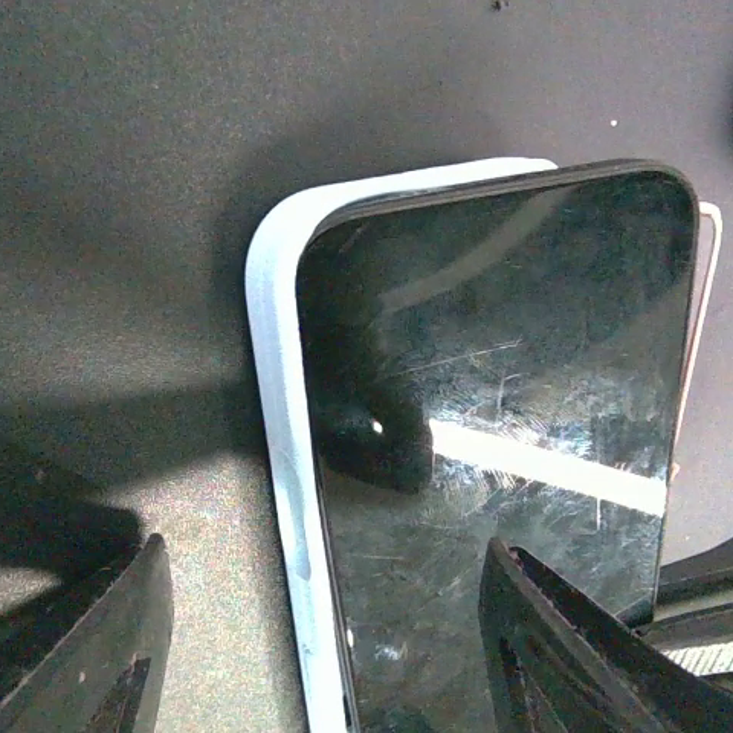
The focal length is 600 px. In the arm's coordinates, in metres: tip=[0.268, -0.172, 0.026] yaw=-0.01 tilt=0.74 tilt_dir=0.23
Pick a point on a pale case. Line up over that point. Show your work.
Pale case: at (277, 460)
Where the gripper would land: (301, 561)
Error right in the picture ≈ 0.001 m
Error up in the picture ≈ 0.015 m
Picture right, in the arm's axes = (cos(yaw), sin(yaw)) = (cos(-0.01), sin(-0.01)) = (1.000, -0.010)
Picture up, in the arm's axes = (-sin(yaw), cos(yaw)) = (0.010, 1.000)
Move = error right × picture right + error up × picture up = 0.001 × (1.000, -0.010) + 0.015 × (0.010, 1.000) = (0.001, 0.015) m
Goal = tip + move = (0.268, -0.172) + (0.001, 0.015) = (0.269, -0.157) m
Length of the move = √(0.001² + 0.015²) = 0.015 m
Lined up before moving (within 0.02 m)? 0.015 < 0.02, so yes
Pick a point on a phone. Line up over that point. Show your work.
Phone: at (504, 460)
Where the gripper would land: (301, 561)
Error right in the picture ≈ 0.036 m
Error up in the picture ≈ 0.012 m
Picture right, in the arm's axes = (cos(yaw), sin(yaw)) = (cos(-0.01), sin(-0.01)) = (1.000, -0.010)
Picture up, in the arm's axes = (-sin(yaw), cos(yaw)) = (0.010, 1.000)
Move = error right × picture right + error up × picture up = 0.036 × (1.000, -0.010) + 0.012 × (0.010, 1.000) = (0.036, 0.012) m
Goal = tip + move = (0.268, -0.172) + (0.036, 0.012) = (0.304, -0.160) m
Length of the move = √(0.036² + 0.012²) = 0.038 m
Lined up before moving (within 0.02 m)? 0.038 ≥ 0.02, so no
